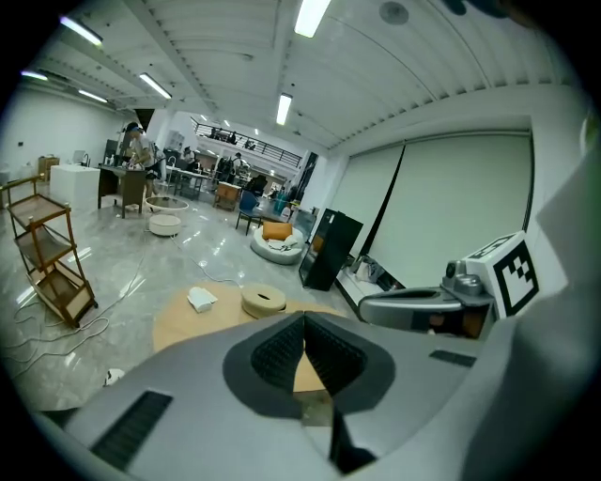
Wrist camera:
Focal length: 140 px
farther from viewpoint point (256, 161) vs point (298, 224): point (256, 161)
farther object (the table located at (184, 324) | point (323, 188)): point (323, 188)
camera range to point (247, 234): 2.76 metres
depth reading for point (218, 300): 0.59 metres
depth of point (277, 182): 6.28 metres
